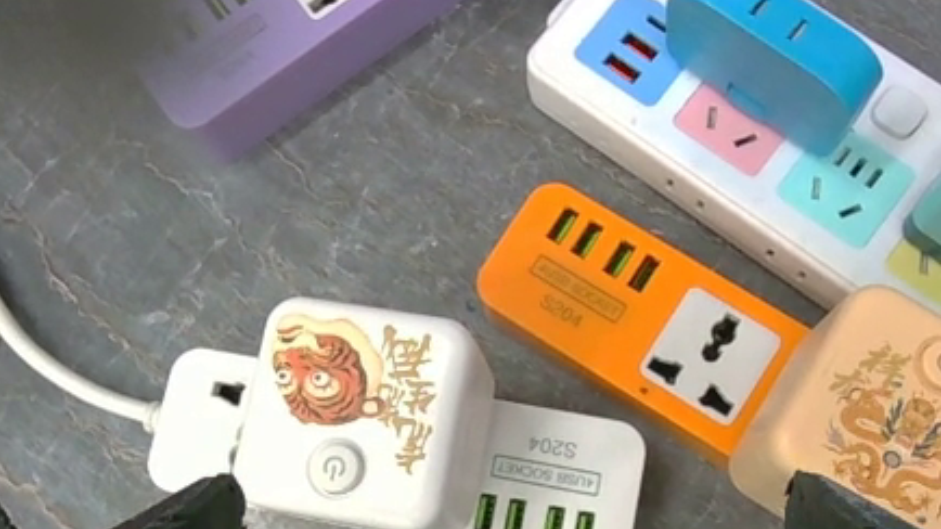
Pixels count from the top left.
> Hand placement for shoving the plug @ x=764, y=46 away from the gripper: right or left side of it, from the camera's view?
(A) right (B) left
(B)
> Would a gripper nudging the plug straight to the image's closest side edge push it left or right?
(A) left (B) right
(B)
> If I draw an arrow from the gripper to the orange USB socket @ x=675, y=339, does it point right or left?
(A) left (B) right
(B)
> If the robot's leftward approach in the camera view was meant to end in line with the orange USB socket, which error did it make, overshot or stopped short?
(A) stopped short (B) overshot
(B)
